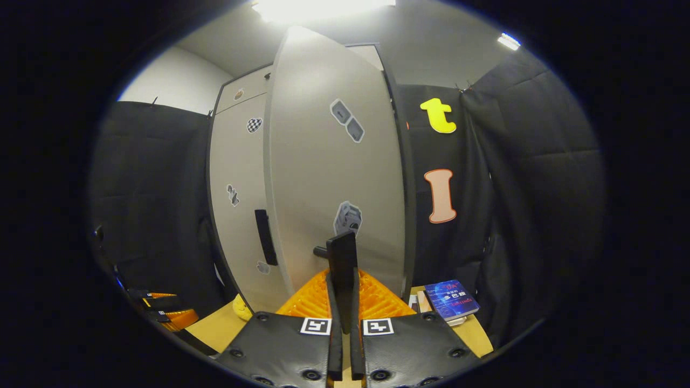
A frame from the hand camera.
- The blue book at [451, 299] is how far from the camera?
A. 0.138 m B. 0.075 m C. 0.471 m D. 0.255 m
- C
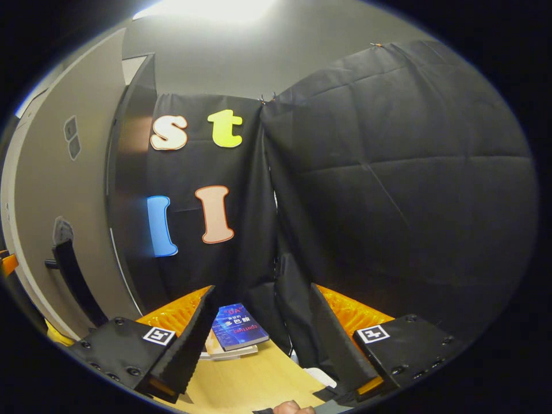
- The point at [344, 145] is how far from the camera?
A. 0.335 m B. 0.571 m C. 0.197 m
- B
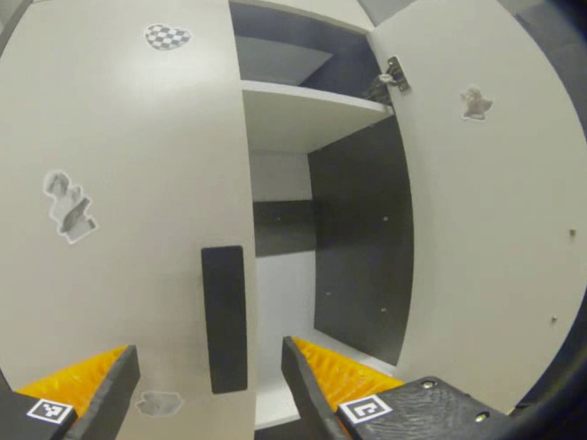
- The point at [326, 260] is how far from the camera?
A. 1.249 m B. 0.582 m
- B
